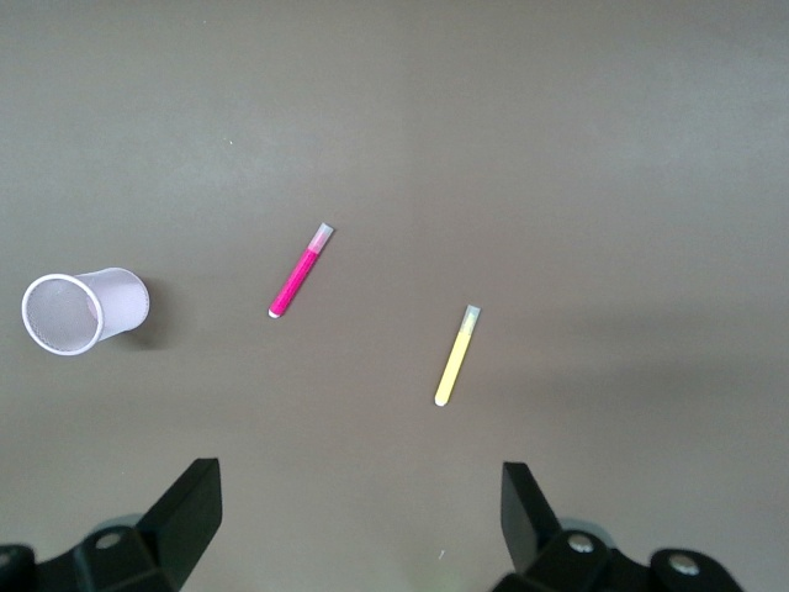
The horizontal and vertical correction to target the pink pen at column 308, row 259 is 9.3 centimetres to the left and 5.7 centimetres up.
The approach depth from the fingertips to the pink pen at column 308, row 259 is about 42.9 centimetres.
Right now, the yellow pen at column 472, row 311 is 43.7 centimetres from the gripper tips.
